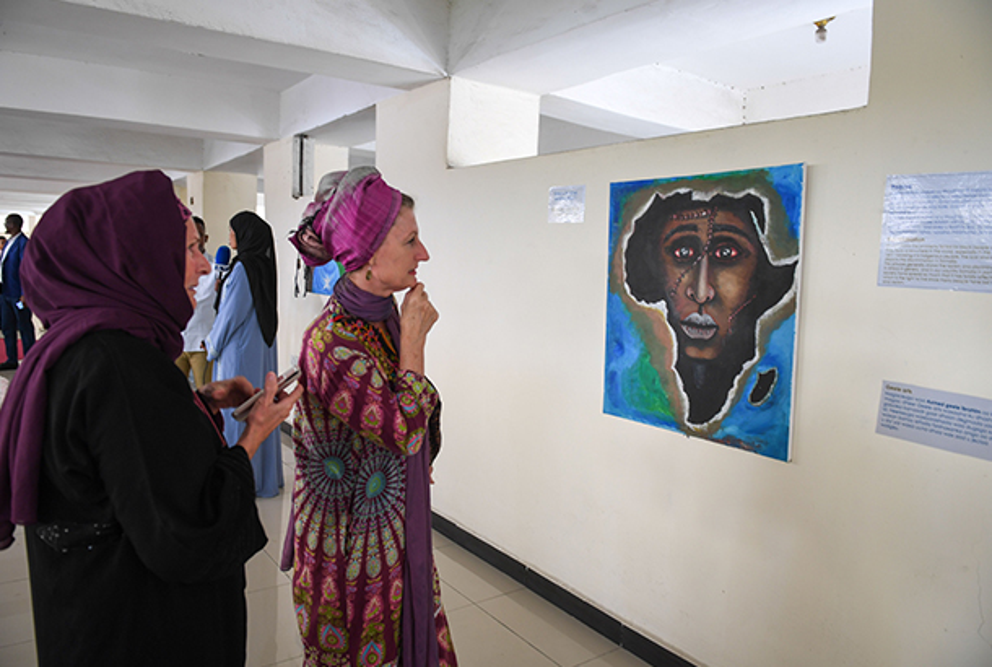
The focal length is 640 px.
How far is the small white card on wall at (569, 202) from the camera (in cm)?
263.3
